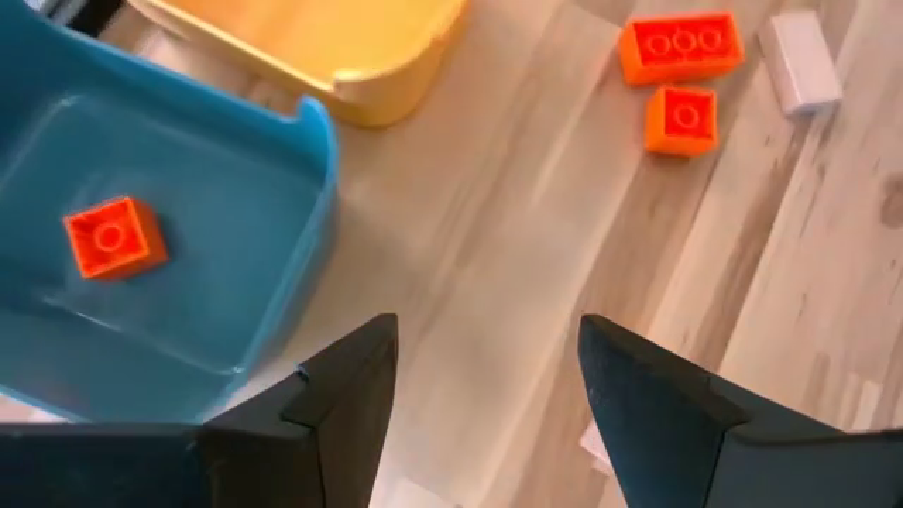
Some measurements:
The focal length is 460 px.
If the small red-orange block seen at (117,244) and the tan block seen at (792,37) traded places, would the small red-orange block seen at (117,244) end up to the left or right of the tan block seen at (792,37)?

right

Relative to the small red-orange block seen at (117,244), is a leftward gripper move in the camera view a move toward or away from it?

toward

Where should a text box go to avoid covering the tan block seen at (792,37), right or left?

left

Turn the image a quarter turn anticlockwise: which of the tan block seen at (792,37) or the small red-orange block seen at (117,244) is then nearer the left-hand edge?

the tan block

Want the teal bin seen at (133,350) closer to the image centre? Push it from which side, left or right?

left

